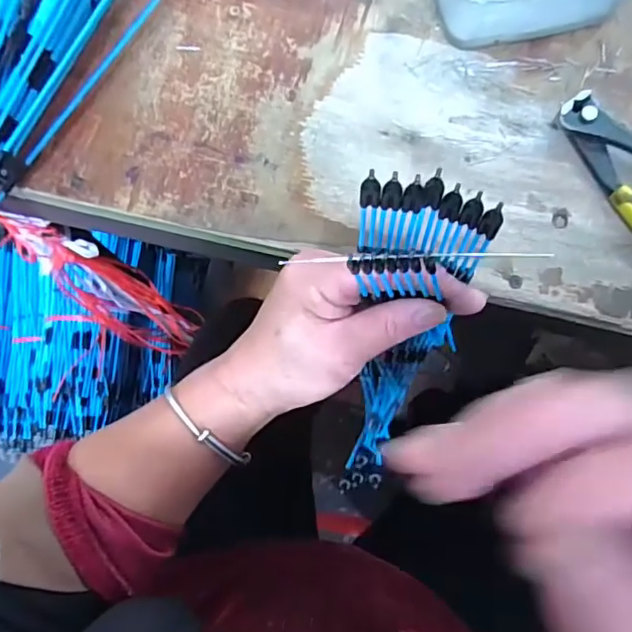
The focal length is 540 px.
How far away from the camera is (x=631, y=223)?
1.082 feet

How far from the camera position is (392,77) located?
365 millimetres

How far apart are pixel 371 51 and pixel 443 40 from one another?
49 mm

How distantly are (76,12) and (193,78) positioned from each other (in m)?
0.073

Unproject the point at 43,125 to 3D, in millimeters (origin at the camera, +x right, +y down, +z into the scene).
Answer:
(-163, -113, 347)

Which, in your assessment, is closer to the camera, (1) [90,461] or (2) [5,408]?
(1) [90,461]

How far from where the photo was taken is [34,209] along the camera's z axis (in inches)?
14.93

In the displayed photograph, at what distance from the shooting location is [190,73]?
365mm

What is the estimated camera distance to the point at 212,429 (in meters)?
0.269

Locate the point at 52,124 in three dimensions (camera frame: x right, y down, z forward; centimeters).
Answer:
(-15.9, -11.4, 35.0)

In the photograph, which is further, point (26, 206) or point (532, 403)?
point (26, 206)

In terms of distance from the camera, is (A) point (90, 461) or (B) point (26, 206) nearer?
(A) point (90, 461)

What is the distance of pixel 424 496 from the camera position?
0.443ft

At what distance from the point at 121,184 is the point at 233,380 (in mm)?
157

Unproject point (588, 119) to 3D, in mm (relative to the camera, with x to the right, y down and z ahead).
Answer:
(170, -120, 341)

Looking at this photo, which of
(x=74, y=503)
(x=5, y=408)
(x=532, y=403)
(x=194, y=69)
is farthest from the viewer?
(x=5, y=408)

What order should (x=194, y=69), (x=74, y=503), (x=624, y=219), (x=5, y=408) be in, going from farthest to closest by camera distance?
(x=5, y=408)
(x=194, y=69)
(x=624, y=219)
(x=74, y=503)

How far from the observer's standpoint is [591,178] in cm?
34.4

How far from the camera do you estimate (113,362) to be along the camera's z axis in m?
0.714

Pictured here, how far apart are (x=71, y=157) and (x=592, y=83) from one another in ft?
1.106

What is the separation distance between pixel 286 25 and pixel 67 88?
14.4cm

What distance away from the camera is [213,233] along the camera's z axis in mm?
342

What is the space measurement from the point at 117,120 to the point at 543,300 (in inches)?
11.22
